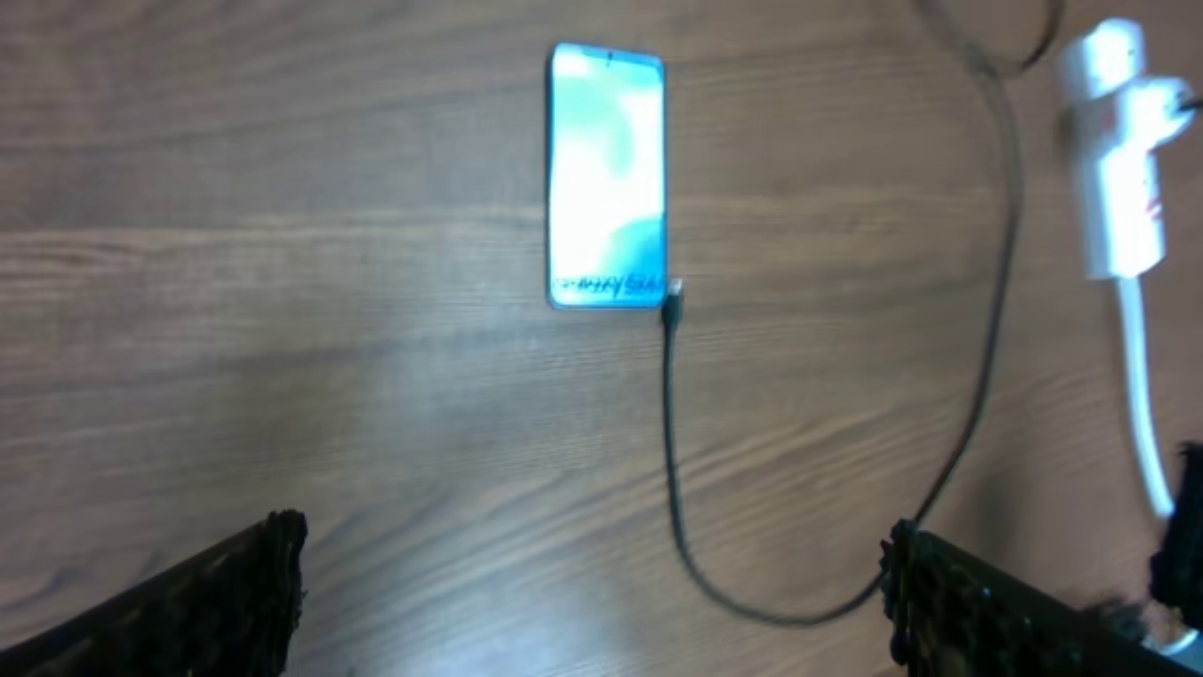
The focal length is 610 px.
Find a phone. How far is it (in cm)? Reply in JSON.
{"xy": [608, 187], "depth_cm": 37.6}
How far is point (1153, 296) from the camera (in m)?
0.558
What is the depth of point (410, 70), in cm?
34.6
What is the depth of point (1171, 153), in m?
0.570
